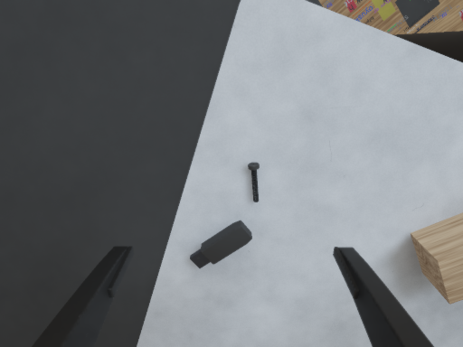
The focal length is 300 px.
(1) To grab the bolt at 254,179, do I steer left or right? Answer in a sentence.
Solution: Relative to the gripper, the bolt at 254,179 is on the right.
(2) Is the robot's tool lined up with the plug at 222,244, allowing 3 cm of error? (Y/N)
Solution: N
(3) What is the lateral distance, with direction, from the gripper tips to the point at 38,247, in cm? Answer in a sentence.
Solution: The off-center distance of the point at 38,247 from the gripper centerline is 14.7 cm left.
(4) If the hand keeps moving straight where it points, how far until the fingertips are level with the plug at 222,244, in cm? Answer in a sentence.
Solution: The approach depth from the fingertips to the plug at 222,244 is about 6.4 cm.
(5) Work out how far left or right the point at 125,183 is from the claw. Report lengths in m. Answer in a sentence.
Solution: Centering the tool tip on the point at 125,183 calls for a sideways translation of 0.075 m left.
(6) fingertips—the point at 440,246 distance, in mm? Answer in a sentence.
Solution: The gap between the jaw tips and the point at 440,246 is about 159 mm.
